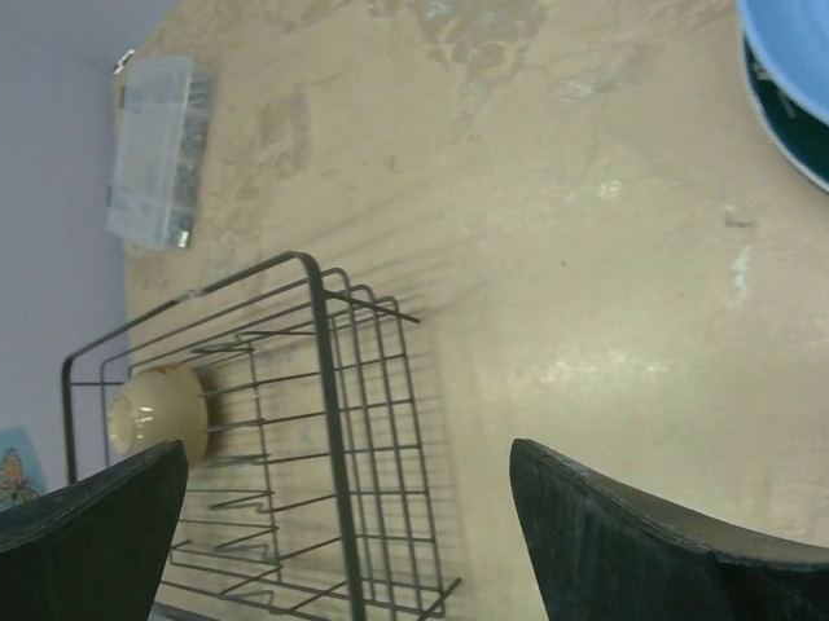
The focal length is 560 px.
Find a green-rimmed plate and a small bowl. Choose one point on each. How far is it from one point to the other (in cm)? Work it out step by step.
Green-rimmed plate: pixel (824, 155), depth ~ 21.5 cm
Small bowl: pixel (157, 413), depth ~ 52.9 cm
Difference in the image plane ~ 39.7 cm
Depth difference = 52.9 - 21.5 = 31.4 cm
Straight-line distance = sqrt(difference in the image plane**2 + depth difference**2) = sqrt(39.7**2 + 31.4**2) = 50.6 cm
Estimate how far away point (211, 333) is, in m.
0.592
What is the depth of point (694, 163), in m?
0.277
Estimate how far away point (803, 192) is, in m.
0.246
